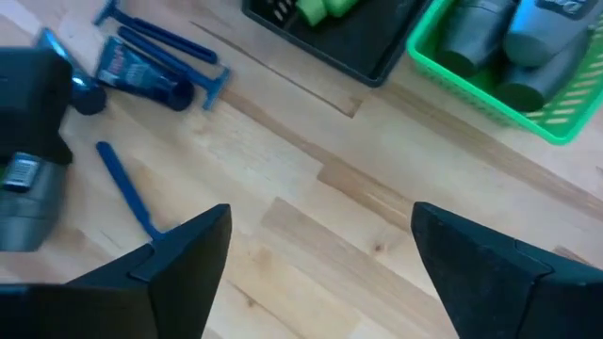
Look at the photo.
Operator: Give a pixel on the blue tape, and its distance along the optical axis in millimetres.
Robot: I can't spot any blue tape.
Operator: What's the z-distance of the surface at (x=32, y=236) from the camera? Answer in millimetres. Tell me briefly.
Robot: Its depth is about 267 mm.
Operator: Distance of the dark-blue tube at (x=141, y=73) from the lens? Answer in millimetres. Tell me briefly.
Robot: 257 mm or so.
Operator: Say which is nearer to the lens: the surface at (x=307, y=32) or the green basket. Tell me briefly.
Robot: The nearer one is the green basket.
